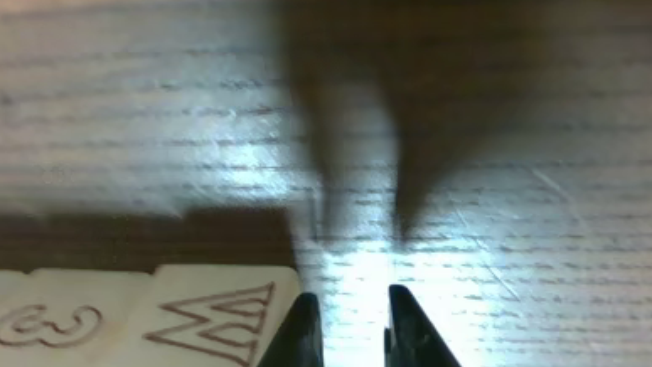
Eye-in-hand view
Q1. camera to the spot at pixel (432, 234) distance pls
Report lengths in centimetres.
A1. 10.4 centimetres.

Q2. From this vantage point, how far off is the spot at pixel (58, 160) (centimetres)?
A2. 10.7 centimetres.

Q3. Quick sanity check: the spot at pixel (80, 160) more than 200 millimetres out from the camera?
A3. No.

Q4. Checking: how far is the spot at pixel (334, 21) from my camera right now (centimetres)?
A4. 8.6 centimetres.

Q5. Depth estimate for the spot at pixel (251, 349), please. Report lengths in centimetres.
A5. 9.6 centimetres.

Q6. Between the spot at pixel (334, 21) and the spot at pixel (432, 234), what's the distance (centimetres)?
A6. 4.4 centimetres.

